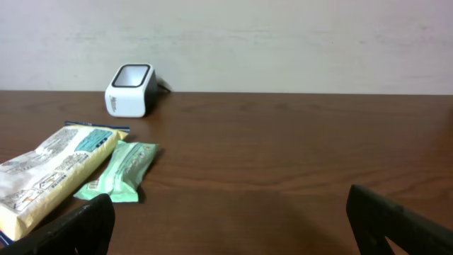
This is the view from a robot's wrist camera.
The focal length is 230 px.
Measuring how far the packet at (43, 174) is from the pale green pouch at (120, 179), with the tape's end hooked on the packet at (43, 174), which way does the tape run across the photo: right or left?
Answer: right
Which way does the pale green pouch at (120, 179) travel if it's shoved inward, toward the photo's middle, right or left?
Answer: right
